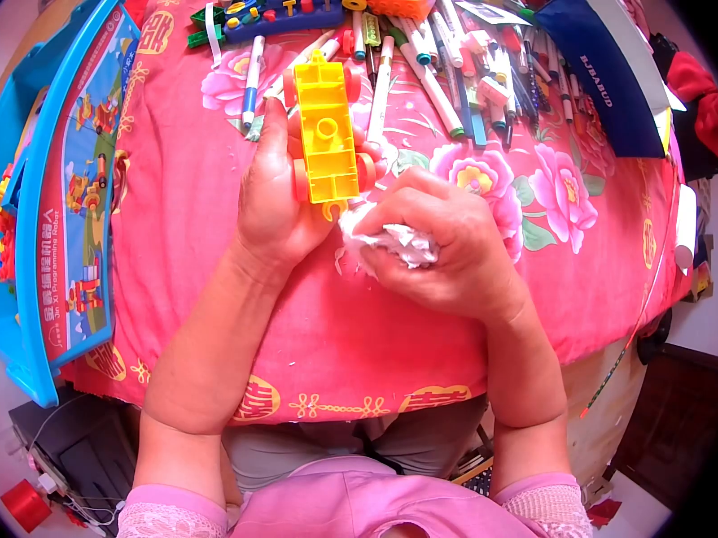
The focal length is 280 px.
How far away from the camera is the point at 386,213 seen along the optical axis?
0.491 ft

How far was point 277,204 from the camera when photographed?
0.506 feet

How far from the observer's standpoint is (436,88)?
0.212 meters

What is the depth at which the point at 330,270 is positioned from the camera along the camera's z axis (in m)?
0.215

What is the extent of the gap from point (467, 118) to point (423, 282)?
17.1cm

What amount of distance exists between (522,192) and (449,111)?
10.4 cm

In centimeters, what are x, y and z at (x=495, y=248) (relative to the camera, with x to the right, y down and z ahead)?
(7.6, -1.1, 14.1)

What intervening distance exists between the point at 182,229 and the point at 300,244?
4.66 inches

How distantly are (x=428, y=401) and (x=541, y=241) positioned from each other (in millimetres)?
190

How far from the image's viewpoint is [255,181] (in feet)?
0.485

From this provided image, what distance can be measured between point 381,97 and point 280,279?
0.182 metres

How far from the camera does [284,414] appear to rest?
234 millimetres

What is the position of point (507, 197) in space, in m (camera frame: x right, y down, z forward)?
(0.136, -0.063, 0.218)

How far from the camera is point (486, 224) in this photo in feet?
0.445

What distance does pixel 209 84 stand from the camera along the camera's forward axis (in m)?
0.203

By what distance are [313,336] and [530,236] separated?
22.0cm

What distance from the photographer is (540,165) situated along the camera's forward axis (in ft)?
0.750

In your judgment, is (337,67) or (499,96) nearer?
(337,67)

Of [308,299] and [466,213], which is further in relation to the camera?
[308,299]

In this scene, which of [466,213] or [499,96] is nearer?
[466,213]

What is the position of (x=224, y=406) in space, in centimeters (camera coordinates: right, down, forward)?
(-11.4, 12.2, 19.8)
